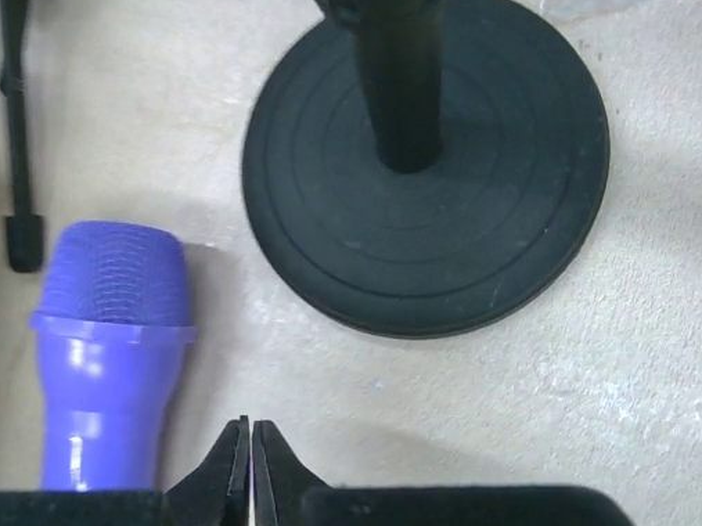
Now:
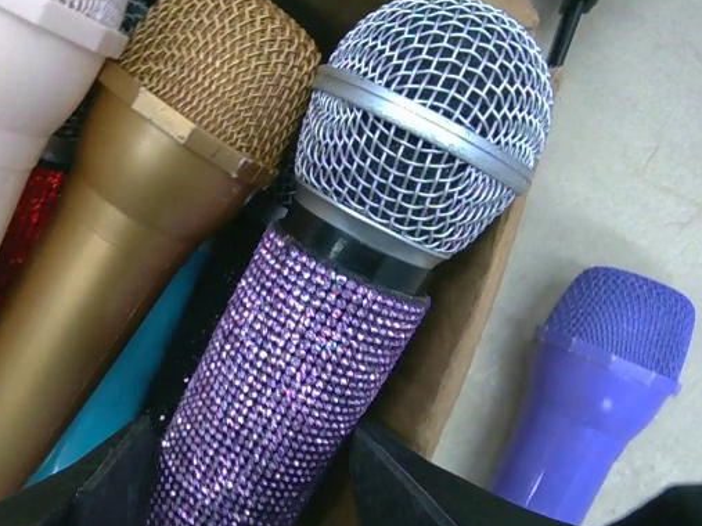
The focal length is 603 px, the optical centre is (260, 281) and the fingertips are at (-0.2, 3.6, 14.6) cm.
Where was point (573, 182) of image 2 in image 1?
[102, 152]
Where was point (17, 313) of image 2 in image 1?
out of view
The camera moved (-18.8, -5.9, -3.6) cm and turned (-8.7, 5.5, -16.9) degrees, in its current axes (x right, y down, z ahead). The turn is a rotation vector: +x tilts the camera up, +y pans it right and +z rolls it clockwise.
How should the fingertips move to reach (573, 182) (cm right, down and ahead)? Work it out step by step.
Match in image 1: (102, 152)
Lens distortion: small
With the camera's turn undone = (102, 152) rotated by (8.7, -5.5, 16.9) degrees = (92, -5)
Shift in x = 92 − 573 = -481 px
Pixels from centre = 92 − 260 = -168 px
Depth = (focal length × move right − pixels from centre × move ahead) / shift = (603 × (-18.8) − (-168) × (-3.6)) / (-481) = (-11336.4 − 604.8) / (-481) = -11941.2 / (-481) = 24.8 cm
Right of the camera ≈ 13.1 cm
Down from the camera ≈ -4.1 cm
Offset = (right, down, depth) − fingertips = (13.1, -4.1, 24.8) − (-0.2, 3.6, 14.6) = (13.3, -7.7, 10.2) cm
Between the fingers? no
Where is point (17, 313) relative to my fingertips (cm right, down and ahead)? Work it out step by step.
Match in image 1: out of view, so can't triangulate
Estimated depth ≈ 15.0 cm
Right of the camera = (x − centre x) × depth / focal length = (17 − 260) × 15.0 / 603 = -6.0 cm
Down from the camera = (y − centre y) × depth / focal length = (313 − 281) × 15.0 / 603 = 0.8 cm
Offset = (right, down, depth) − fingertips = (-6.0, 0.8, 15.0) − (-0.2, 3.6, 14.6) = (-5.8, -2.8, 0.4) cm
Between the fingers? no
